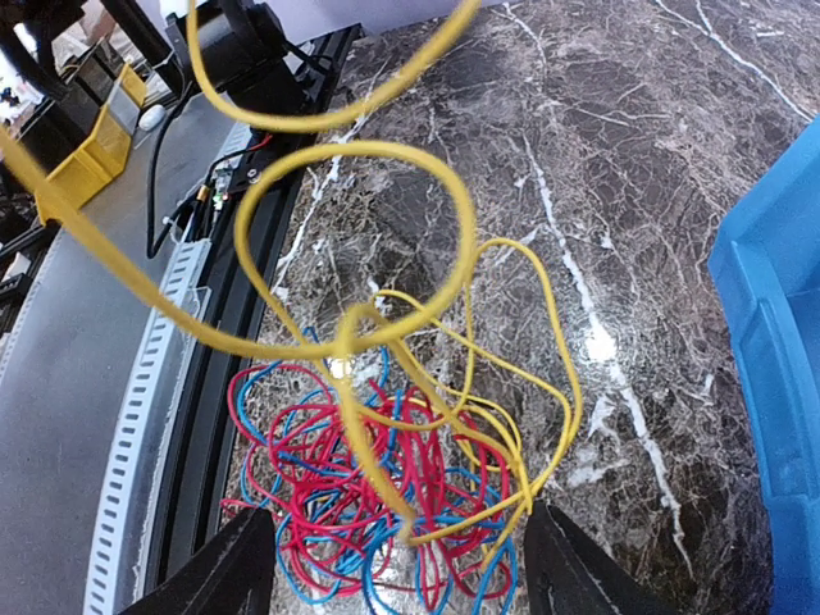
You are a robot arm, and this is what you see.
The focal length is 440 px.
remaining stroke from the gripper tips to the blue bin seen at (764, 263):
61 mm.
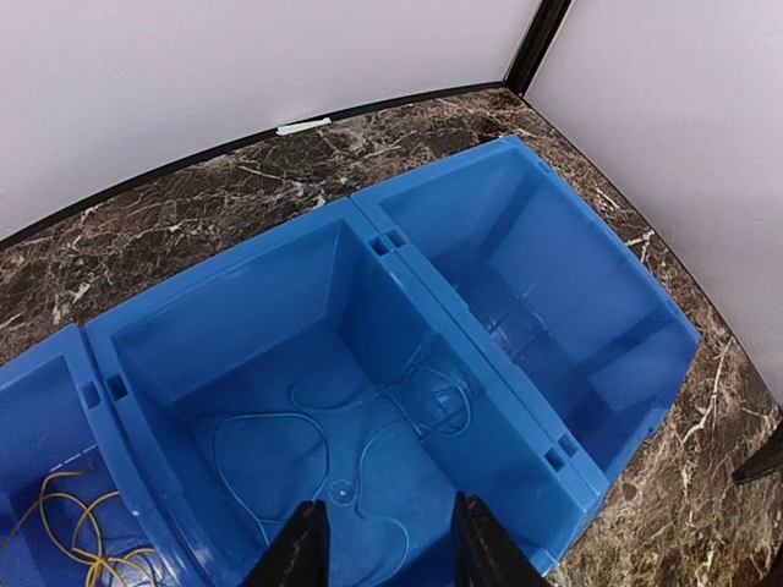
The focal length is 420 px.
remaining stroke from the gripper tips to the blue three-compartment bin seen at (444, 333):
108 mm.
